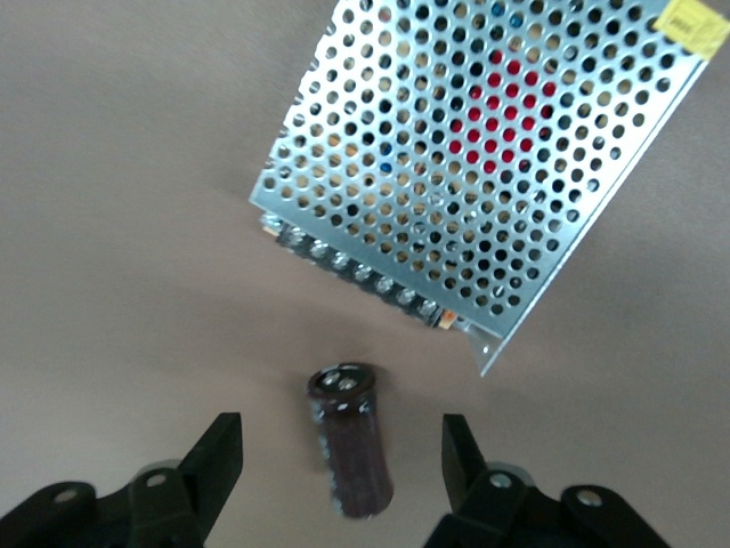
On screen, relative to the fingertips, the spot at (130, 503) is lower.
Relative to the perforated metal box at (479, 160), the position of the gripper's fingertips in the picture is lower.
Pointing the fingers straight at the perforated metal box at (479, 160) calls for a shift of 4.6 cm right and 10.2 cm up.
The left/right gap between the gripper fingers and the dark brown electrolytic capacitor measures 0.3 cm right.
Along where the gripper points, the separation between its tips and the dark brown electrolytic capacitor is 1.9 cm.
